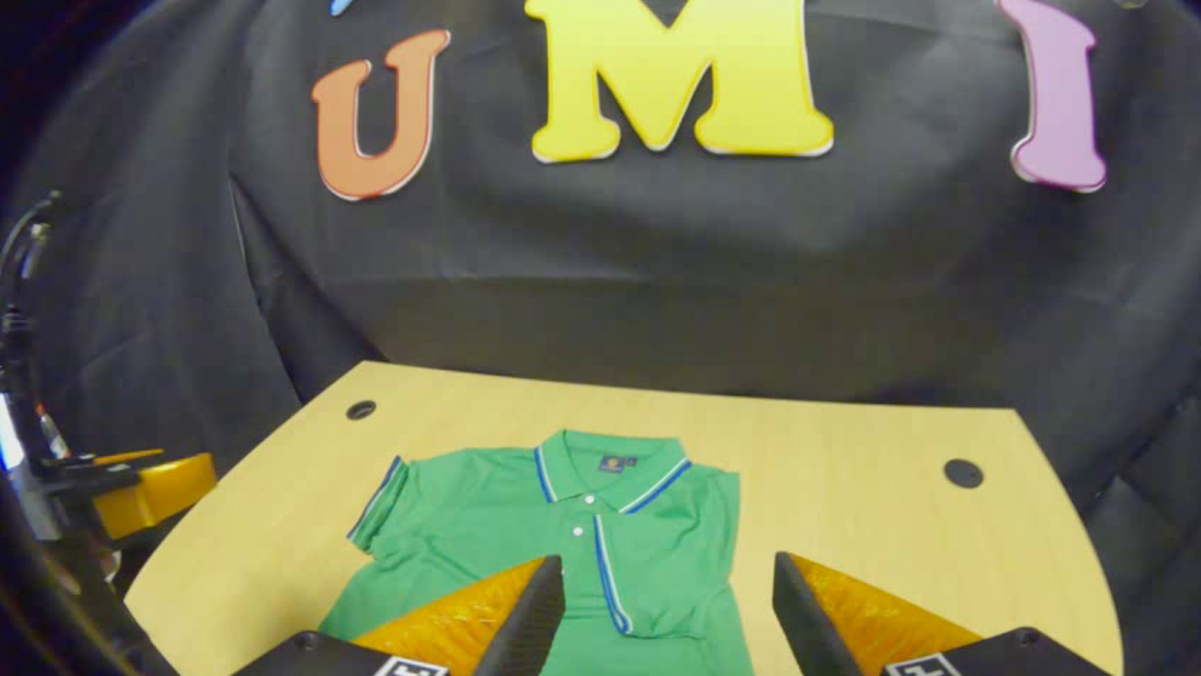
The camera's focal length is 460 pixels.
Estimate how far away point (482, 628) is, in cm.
9.4
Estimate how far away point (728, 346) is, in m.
0.586
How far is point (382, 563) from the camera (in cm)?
34.9
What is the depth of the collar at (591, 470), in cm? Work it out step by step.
Real span ≈ 15.7 cm
Opposite edges: (535, 466), (675, 478)
Span in pixels = sqrt((675 - 535)^2 + (478 - 466)^2) = 141 px
Distance = focal length * real span / span in pixels = 460 * 15.7 / 141 = 51.2 cm
